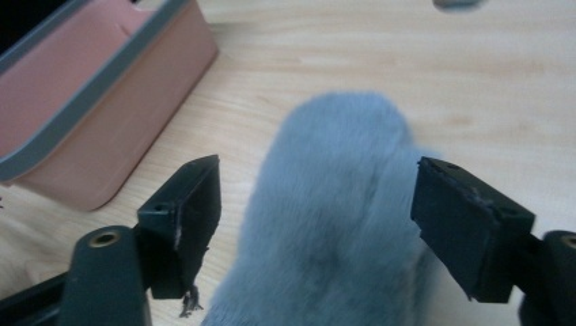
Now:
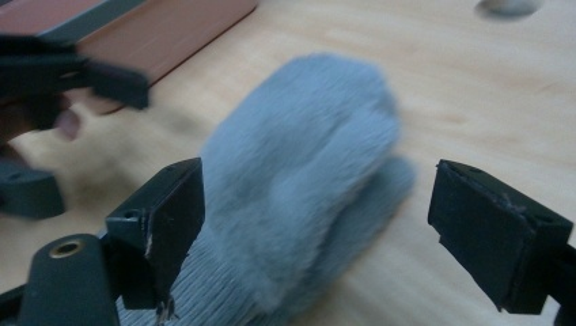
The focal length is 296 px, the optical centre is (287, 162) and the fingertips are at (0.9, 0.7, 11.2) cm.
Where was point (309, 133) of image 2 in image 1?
[354, 188]
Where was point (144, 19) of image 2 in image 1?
[119, 99]
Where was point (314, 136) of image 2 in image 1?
[360, 189]
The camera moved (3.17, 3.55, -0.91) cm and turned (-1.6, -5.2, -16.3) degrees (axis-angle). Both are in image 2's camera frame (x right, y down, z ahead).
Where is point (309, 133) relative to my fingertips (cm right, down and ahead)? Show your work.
Same point in image 1: (354, 188)
Lens distortion: small
Corrected for the turn = (354, 188) rotated by (1.6, 5.2, 16.3) degrees = (373, 202)
Shift in y = 202 - 133 = 69 px
Pixels from centre = 202 - 162 = 40 px
Depth = (focal length * move down - pixels from centre * move ahead) / shift = (296 * 3.55 - 40 * (-0.91)) / 69 = (1050.8 - (-36.4)) / 69 = 1087.2 / 69 = 15.8 cm
Right of the camera = (x - centre x) * depth / focal length = (309 - 287) * 15.8 / 296 = 1.2 cm
Down from the camera = (y - centre y) * depth / focal length = (133 - 162) * 15.8 / 296 = -1.5 cm
From the fingertips = (right, down, depth) - fingertips = (1.2, -1.5, 15.8) - (0.9, 0.7, 11.2) = (0.3, -2.2, 4.6) cm
Between the fingers? no
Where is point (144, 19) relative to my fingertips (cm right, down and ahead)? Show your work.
Same point in image 1: (119, 99)
Lens distortion: small
Corrected for the turn = (119, 99) rotated by (1.6, 5.2, 16.3) degrees = (176, 54)
Shift in y = 54 - 19 = 35 px
Pixels from centre = 54 - 162 = -108 px
Depth = (focal length * move down - pixels from centre * move ahead) / shift = (296 * 3.55 - (-108) * (-0.91)) / 35 = (1050.8 - 98.28) / 35 = 952.52 / 35 = 27.2 cm
Right of the camera ≈ -13.2 cm
Down from the camera ≈ -13.3 cm
From the fingertips = (right, down, depth) - fingertips = (-13.2, -13.3, 27.2) - (0.9, 0.7, 11.2) = (-14.1, -14.0, 16.0) cm
Between the fingers? no
